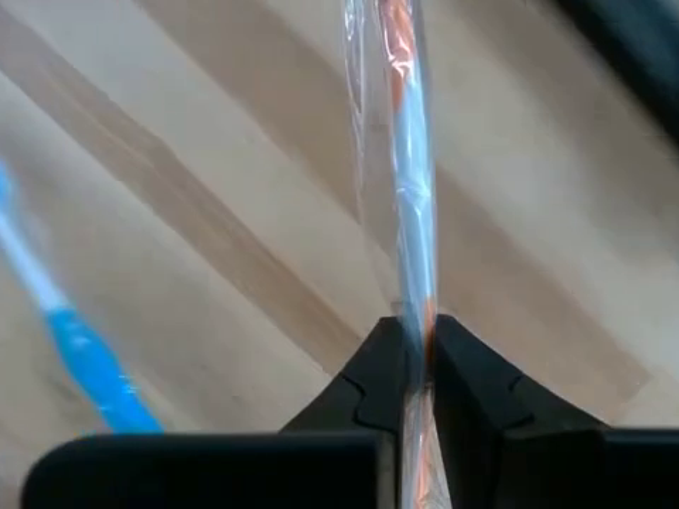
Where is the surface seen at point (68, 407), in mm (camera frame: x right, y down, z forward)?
(-89, 51, 158)

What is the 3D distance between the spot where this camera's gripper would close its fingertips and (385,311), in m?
0.049

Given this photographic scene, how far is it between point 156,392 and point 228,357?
0.027m

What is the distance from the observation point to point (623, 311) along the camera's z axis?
0.158 meters

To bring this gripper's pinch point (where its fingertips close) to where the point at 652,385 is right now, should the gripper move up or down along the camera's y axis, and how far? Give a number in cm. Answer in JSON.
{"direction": "down", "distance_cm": 3.1}

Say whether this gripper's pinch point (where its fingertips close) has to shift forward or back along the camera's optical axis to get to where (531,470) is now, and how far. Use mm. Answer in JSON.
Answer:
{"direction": "back", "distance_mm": 61}

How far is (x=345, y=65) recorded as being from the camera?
148 millimetres

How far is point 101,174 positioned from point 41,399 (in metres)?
0.077

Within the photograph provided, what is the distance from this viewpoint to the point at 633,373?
160 millimetres

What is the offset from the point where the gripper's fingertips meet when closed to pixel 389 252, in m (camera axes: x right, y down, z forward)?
(-0.002, -0.019, 0.046)

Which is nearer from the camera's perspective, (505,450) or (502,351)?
(505,450)

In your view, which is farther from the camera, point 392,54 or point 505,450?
point 392,54

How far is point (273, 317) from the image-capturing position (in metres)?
0.156

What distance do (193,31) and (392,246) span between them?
0.306 feet

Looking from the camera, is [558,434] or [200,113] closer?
[558,434]

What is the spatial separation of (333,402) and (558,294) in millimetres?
122

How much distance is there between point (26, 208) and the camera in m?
0.151

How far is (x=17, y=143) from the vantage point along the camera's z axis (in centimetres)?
14.9

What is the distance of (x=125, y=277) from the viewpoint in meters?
0.154

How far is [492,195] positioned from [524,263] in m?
0.026

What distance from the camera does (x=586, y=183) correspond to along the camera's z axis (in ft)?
0.502

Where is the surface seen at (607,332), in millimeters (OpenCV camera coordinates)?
(98, 29, 159)

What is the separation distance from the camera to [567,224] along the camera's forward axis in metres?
0.154

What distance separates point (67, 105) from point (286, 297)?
3.58 inches

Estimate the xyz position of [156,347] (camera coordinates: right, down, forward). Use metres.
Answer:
(-0.060, 0.031, 0.156)
